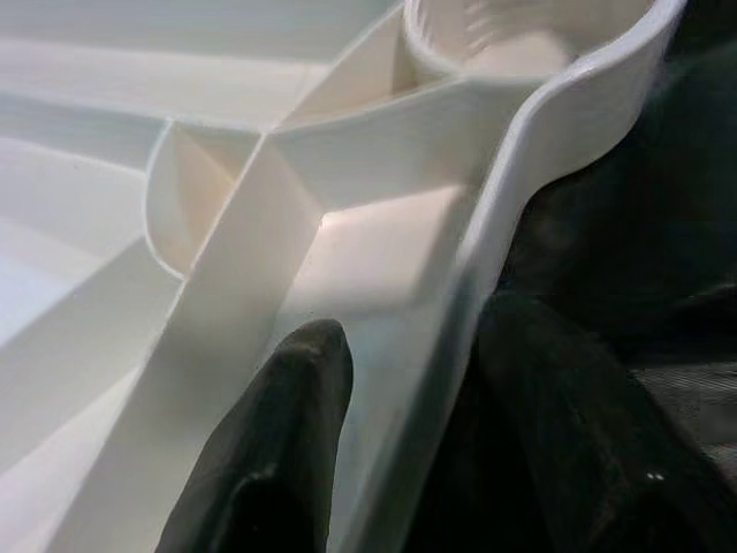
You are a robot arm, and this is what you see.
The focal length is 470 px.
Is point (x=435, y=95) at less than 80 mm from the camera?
No
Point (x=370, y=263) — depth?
143 mm
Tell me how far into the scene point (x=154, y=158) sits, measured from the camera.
152 mm
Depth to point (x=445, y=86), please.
107 mm
